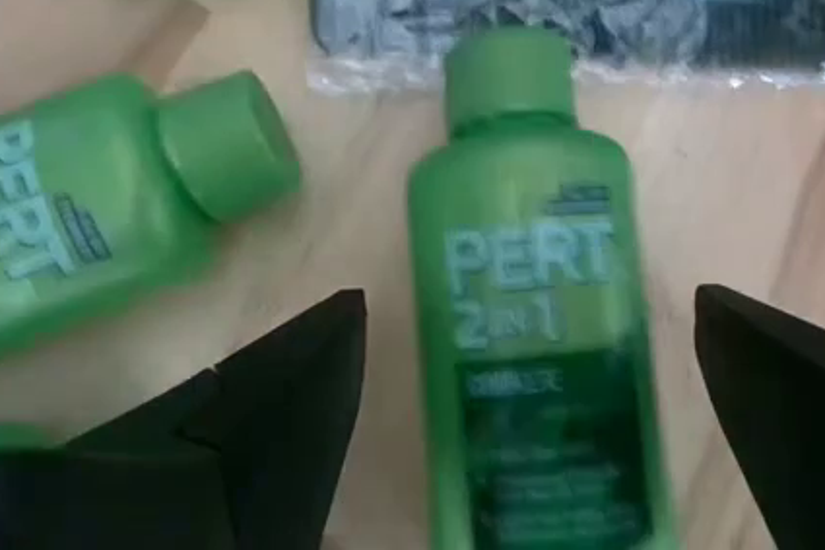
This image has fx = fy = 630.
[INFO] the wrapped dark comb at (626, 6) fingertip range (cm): 6.6
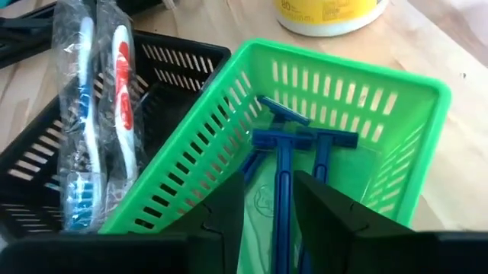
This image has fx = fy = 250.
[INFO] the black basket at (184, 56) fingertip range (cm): 12.9
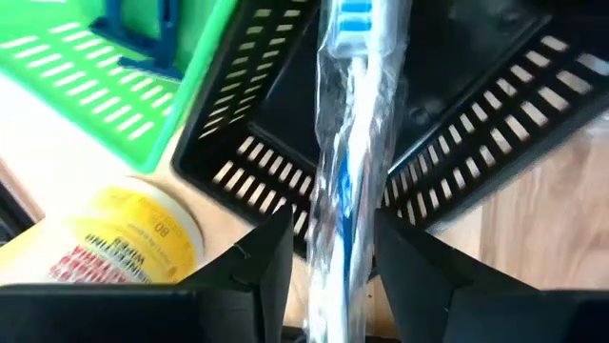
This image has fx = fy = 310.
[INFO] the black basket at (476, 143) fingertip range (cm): 6.8
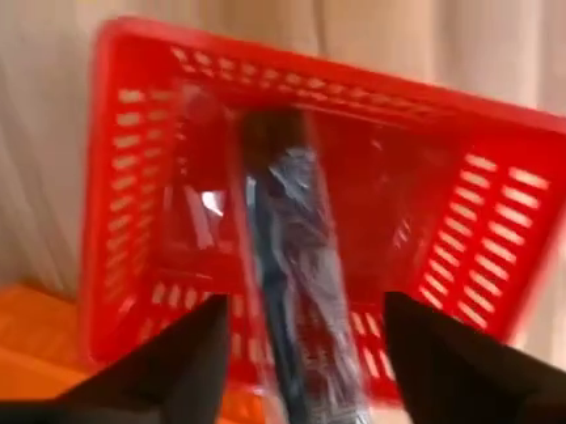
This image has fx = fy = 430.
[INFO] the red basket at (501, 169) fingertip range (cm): 10.2
